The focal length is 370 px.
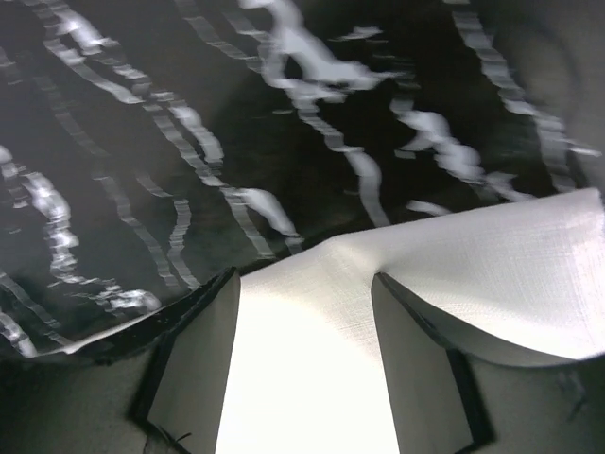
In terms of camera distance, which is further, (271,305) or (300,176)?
(271,305)

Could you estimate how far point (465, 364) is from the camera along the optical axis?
6.4 cm

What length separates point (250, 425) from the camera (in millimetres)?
213

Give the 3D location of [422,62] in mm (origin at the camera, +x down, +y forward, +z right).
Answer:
(-52, 114, 36)

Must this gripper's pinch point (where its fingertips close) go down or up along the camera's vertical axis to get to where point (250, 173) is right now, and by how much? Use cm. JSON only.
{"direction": "up", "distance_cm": 4.3}

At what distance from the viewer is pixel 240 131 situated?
5.63 inches

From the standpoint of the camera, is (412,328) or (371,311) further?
(371,311)

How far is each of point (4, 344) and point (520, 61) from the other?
1.194 ft

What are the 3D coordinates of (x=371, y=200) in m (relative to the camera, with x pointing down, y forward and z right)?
(-0.011, 0.139, 0.025)

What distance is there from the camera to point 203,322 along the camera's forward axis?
0.344 feet

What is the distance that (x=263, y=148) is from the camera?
143mm

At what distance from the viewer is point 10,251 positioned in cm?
22.4

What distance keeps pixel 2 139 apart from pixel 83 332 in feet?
0.41

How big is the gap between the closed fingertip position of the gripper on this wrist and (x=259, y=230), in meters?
0.03

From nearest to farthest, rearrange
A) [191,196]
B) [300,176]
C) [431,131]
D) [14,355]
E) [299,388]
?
[431,131] → [300,176] → [191,196] → [299,388] → [14,355]

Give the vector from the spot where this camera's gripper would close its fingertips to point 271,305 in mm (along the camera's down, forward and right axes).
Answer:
(15, 23, -14)

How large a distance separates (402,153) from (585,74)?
0.06 metres

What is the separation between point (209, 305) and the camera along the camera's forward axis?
11.0 cm

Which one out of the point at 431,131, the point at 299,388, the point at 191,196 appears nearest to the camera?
the point at 431,131

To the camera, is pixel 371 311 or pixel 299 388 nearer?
pixel 371 311

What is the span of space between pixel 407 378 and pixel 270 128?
0.10m

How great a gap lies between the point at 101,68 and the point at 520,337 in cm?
19.8

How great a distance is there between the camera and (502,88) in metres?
0.11

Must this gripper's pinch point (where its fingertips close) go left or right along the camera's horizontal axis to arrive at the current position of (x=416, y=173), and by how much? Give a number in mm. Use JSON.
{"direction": "right", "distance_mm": 40}

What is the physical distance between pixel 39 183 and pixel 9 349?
0.17 metres

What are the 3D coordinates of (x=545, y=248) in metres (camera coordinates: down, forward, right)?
(0.006, 0.125, 0.082)

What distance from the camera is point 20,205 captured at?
20.2 centimetres
